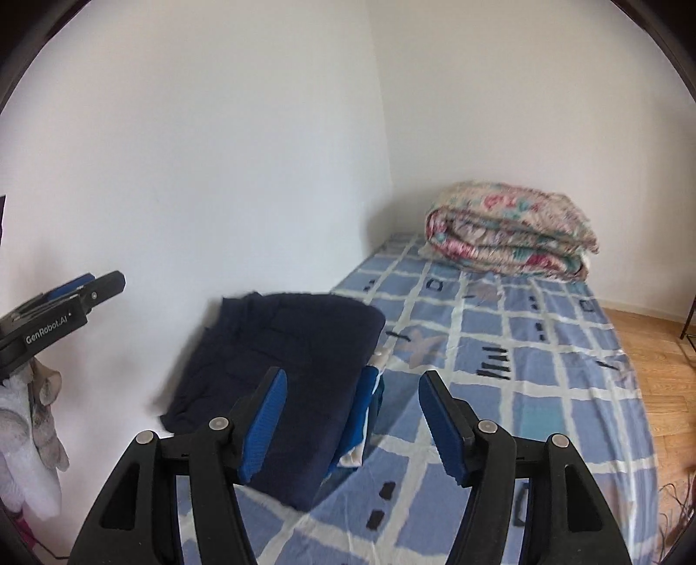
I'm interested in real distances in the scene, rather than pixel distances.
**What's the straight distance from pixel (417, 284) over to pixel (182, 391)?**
~78.8 centimetres

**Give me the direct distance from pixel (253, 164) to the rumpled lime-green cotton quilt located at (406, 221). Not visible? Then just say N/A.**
N/A

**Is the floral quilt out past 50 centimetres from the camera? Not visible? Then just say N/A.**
Yes

